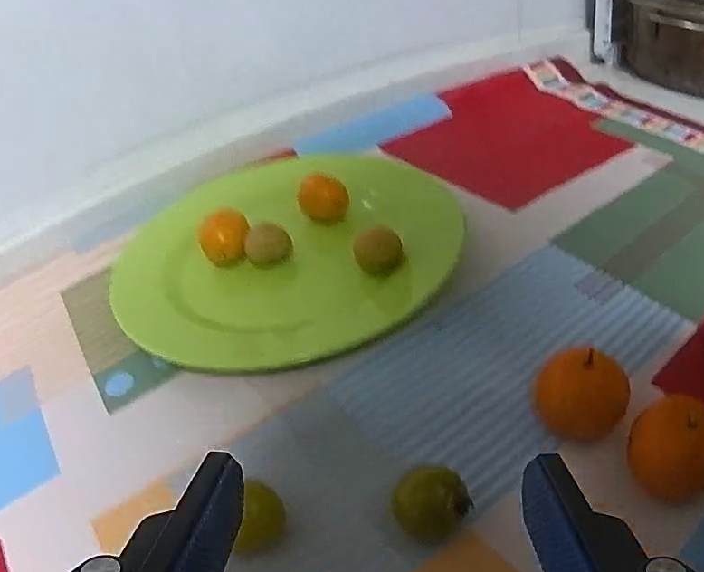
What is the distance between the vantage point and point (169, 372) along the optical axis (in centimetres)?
28.2

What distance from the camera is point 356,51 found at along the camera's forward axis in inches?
18.14

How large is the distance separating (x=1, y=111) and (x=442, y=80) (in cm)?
38.9

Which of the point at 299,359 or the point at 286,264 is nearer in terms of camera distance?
the point at 299,359

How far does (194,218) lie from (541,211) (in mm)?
240

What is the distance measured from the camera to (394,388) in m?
0.252

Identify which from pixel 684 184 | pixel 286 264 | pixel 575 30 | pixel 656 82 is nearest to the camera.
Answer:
pixel 286 264

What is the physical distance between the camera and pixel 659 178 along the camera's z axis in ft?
1.241

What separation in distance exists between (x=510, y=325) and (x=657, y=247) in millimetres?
124

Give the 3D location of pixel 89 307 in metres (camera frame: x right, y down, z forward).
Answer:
(-0.173, 0.012, 0.337)

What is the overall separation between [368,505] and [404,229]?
18.2 centimetres

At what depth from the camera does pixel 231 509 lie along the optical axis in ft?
0.348

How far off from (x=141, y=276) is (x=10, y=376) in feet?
0.351

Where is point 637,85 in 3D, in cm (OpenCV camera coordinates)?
(32.7, -23.9, 55.6)

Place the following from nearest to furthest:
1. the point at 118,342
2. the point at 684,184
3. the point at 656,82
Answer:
the point at 118,342 < the point at 684,184 < the point at 656,82

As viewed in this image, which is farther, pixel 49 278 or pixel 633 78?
pixel 633 78

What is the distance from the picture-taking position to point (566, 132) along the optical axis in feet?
1.497

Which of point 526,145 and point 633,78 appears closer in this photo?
point 526,145

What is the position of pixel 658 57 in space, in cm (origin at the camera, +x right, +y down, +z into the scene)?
(34.4, -26.8, 52.8)

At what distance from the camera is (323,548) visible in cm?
19.2

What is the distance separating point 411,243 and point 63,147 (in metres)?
0.256

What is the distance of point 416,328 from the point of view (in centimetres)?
28.2

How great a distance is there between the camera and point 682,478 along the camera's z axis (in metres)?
0.167
